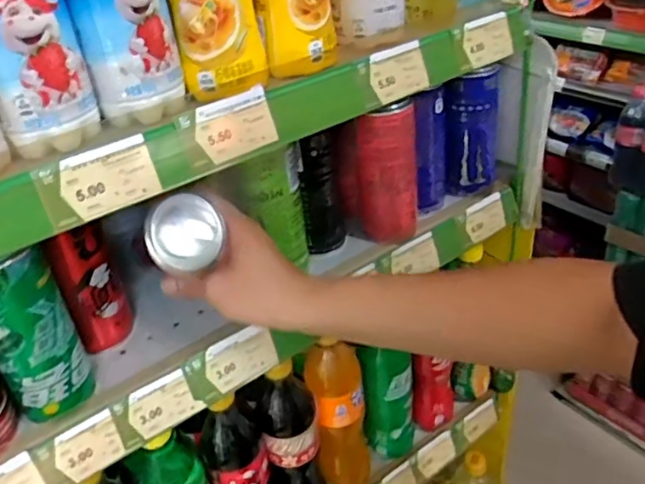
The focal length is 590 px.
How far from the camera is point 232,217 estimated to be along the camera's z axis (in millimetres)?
467

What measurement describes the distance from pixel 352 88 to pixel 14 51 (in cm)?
24.1

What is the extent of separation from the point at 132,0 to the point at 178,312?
0.938 ft

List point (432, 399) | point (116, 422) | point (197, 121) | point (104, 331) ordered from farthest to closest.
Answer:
point (432, 399)
point (104, 331)
point (116, 422)
point (197, 121)

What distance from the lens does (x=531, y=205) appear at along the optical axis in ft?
2.275

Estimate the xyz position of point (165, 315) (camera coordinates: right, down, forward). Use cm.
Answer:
(-14.3, 6.5, 54.0)

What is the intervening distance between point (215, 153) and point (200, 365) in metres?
0.185

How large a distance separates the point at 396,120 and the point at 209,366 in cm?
26.8

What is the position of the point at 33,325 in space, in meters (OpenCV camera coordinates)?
(-0.199, 0.057, 0.407)

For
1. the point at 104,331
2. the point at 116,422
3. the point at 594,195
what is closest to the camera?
the point at 116,422

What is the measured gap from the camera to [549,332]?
0.423m

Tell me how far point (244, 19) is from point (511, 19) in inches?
11.18

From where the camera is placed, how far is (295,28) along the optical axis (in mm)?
421

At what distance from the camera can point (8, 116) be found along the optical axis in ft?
1.125

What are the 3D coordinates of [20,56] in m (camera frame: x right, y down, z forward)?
(-0.172, -0.106, 0.325)

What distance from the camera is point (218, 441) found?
0.594 m

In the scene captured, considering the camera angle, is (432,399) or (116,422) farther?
(432,399)

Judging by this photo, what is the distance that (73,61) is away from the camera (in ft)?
1.141

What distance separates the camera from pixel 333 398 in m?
0.650

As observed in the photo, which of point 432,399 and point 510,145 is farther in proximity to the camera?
point 432,399

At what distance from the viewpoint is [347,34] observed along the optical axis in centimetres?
47.7

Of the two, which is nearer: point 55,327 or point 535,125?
point 55,327

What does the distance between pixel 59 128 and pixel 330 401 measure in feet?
1.367
